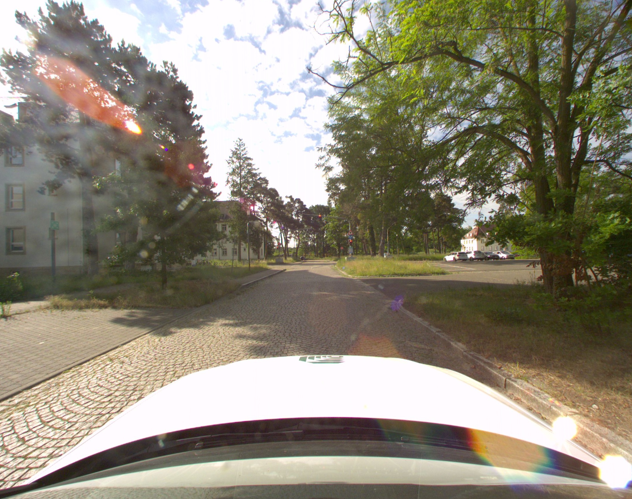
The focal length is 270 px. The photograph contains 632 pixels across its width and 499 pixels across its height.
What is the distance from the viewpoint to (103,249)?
23902 mm

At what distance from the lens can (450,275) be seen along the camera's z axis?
1751 cm

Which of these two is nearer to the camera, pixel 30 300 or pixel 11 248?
pixel 30 300

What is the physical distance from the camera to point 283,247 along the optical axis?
6223 cm

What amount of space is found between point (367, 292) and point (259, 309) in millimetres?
5056

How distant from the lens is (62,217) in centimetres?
2184

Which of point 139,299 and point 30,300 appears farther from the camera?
point 30,300

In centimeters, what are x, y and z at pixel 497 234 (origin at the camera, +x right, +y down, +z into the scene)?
(280, -23, 417)

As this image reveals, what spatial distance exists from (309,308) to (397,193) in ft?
13.5

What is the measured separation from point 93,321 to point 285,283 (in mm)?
8963

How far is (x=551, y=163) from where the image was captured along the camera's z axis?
16.6 ft

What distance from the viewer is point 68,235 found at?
21788 mm

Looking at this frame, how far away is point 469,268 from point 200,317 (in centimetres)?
2129

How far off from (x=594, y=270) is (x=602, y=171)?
669 cm

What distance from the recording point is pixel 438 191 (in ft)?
27.4

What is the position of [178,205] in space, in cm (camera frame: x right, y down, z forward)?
(-614, -196, 1226)

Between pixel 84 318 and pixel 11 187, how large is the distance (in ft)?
79.5

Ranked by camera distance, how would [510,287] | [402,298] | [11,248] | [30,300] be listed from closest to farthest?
[402,298] < [510,287] < [30,300] < [11,248]

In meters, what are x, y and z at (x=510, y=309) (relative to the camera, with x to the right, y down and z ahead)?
(3.58, 1.09, 4.97)

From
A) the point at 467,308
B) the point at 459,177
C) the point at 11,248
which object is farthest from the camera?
the point at 11,248

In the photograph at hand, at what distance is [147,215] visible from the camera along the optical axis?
37.0 ft

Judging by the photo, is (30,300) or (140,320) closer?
(140,320)

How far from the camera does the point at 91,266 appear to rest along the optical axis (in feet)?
63.1
